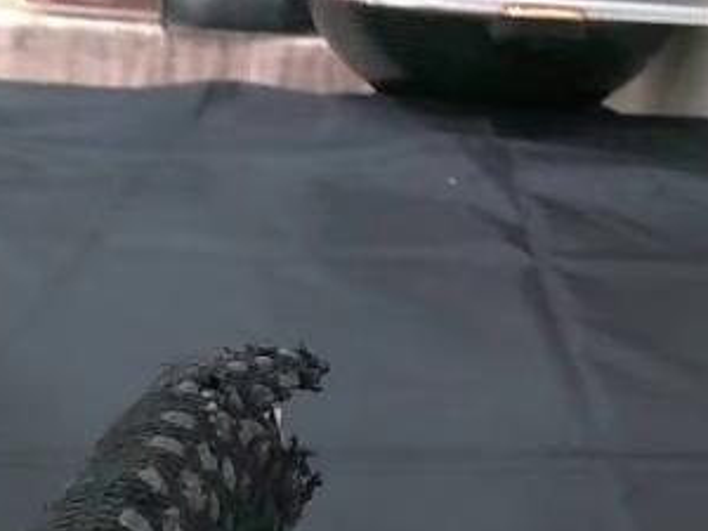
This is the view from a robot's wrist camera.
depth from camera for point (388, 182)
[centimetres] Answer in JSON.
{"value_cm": 60.8}
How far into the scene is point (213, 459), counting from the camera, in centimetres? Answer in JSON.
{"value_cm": 8.0}
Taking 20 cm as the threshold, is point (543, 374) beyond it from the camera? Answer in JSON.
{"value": true}
